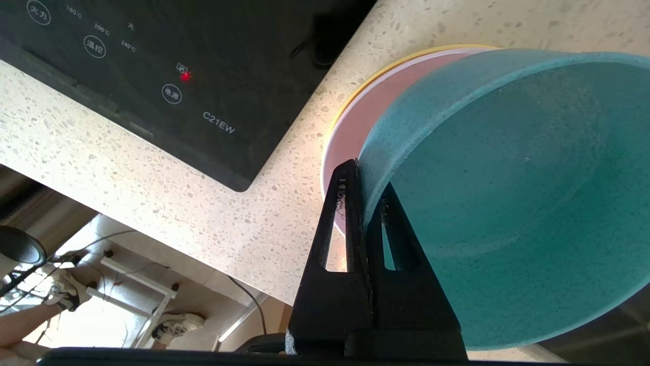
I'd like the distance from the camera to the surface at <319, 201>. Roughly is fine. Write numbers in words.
twenty-five centimetres
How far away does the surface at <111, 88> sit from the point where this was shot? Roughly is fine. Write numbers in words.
twenty centimetres
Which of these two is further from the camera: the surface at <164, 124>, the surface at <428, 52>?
the surface at <164, 124>
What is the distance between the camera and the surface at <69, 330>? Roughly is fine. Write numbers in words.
one hundred fifty-nine centimetres
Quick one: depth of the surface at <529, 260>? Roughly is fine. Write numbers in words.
sixteen centimetres
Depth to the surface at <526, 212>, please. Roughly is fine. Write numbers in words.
sixteen centimetres
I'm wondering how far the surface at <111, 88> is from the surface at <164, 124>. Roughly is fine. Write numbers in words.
four centimetres
